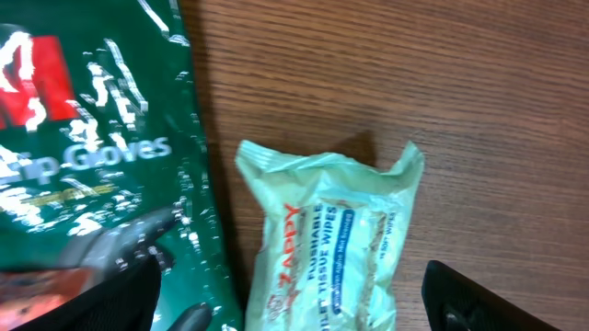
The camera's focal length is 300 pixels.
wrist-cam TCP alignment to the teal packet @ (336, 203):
1.7 cm right and 0.8 cm up
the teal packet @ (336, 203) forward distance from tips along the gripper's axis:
2.9 cm
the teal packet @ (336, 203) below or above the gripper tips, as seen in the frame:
above
